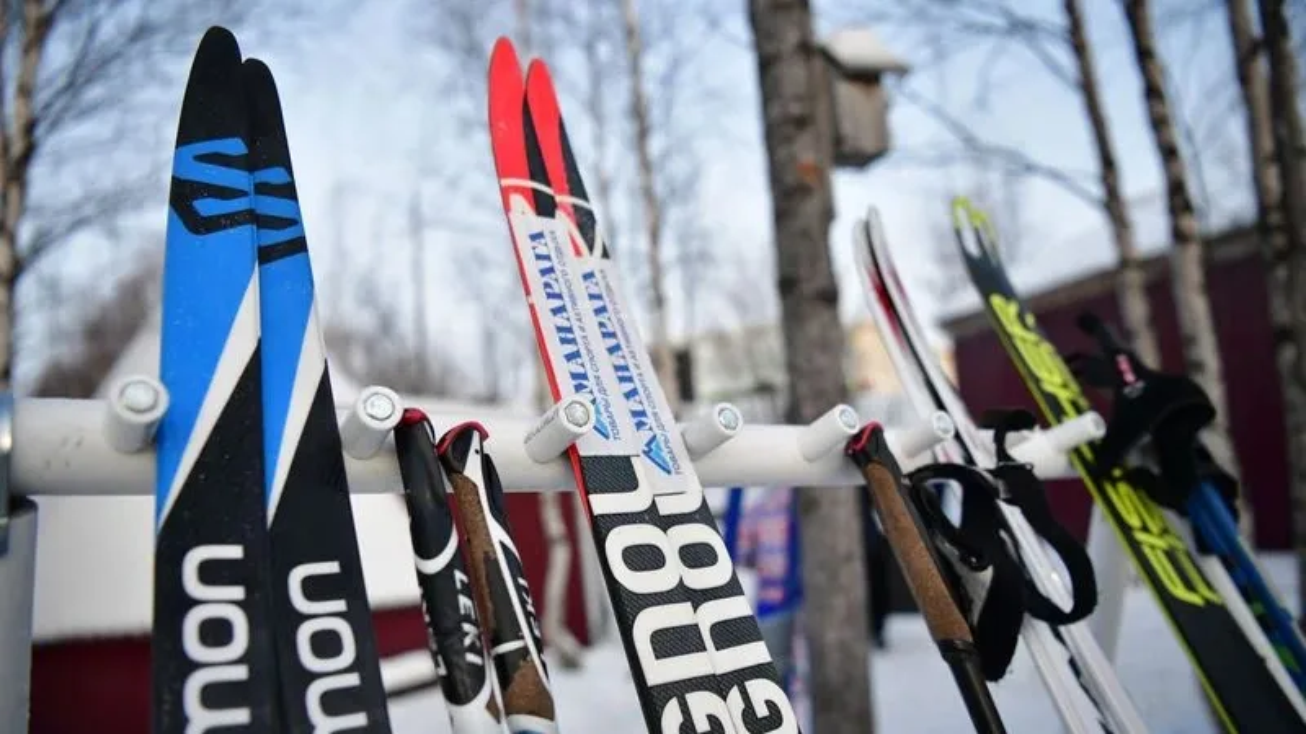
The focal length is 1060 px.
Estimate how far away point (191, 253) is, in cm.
61.1
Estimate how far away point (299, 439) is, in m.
0.593
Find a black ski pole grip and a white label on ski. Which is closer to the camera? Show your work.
Black ski pole grip: pixel (488, 571), depth ≈ 59.3 cm
White label on ski: pixel (639, 390), depth ≈ 74.4 cm
Comparison: 59.3 < 74.4
Closer to the camera: black ski pole grip
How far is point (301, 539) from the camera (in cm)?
57.3
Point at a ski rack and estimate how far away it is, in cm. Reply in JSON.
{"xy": [516, 441], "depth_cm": 65.8}
